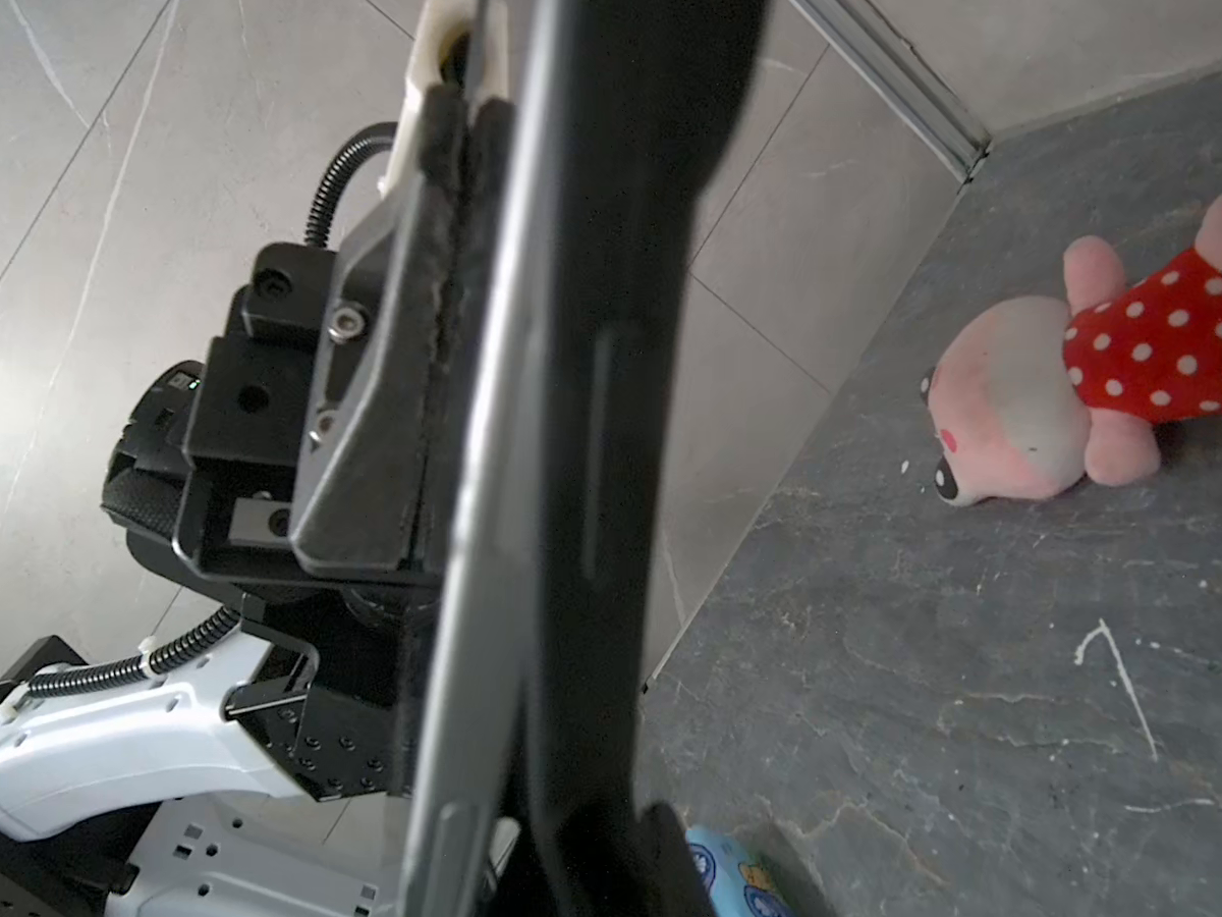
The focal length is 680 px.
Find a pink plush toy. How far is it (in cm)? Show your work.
Location: (1048, 390)
Edge pixels: (1076, 242), (1155, 470)
Span in the image = √((1155 − 1076)² + (470 − 242)²) = 241 px
Real span ≈ 12.5 cm
Depth = focal length × real span ÷ span in the image = 680 × 12.5 ÷ 241 = 35.3 cm
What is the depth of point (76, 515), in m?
0.609
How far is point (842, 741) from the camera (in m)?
0.449
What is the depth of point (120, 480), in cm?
20.3
